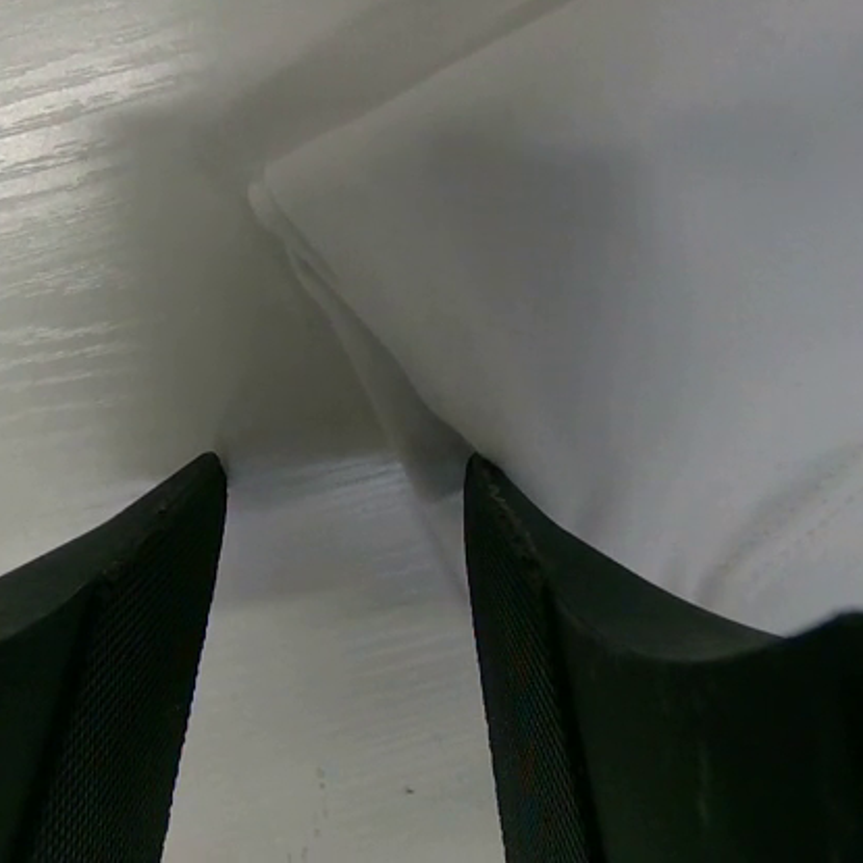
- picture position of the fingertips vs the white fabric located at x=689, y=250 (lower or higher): lower
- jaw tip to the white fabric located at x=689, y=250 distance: 2.9 in
